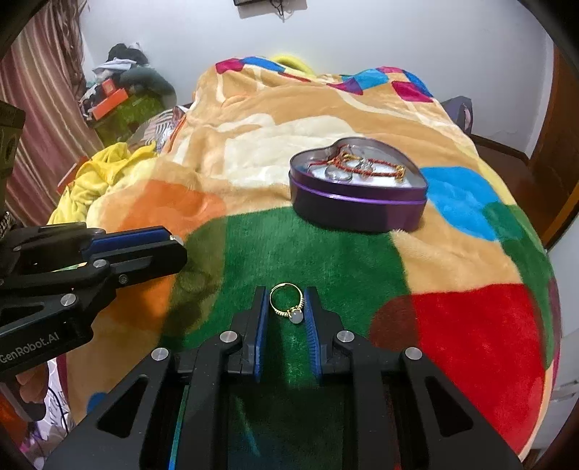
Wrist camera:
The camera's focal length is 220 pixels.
<question>What's the z-distance of the spot at (97, 284) from the camera (inches)?</question>
<answer>Approximately 2.6 in</answer>
<question>What's the z-distance of the spot at (267, 385) from the camera (inches)?</question>
<answer>Approximately 3.8 in</answer>
<question>What's the z-distance of the spot at (351, 242) from the camera (inches)?</question>
<answer>Approximately 5.7 in</answer>
<question>What's the z-distance of the spot at (235, 95) from the camera (inches)?</question>
<answer>Approximately 19.9 in</answer>
<question>What's the z-distance of the spot at (175, 109) from the camera (inches)?</question>
<answer>Approximately 35.4 in</answer>
<question>What's the z-distance of the spot at (177, 75) from the camera (inches)?</question>
<answer>Approximately 48.2 in</answer>
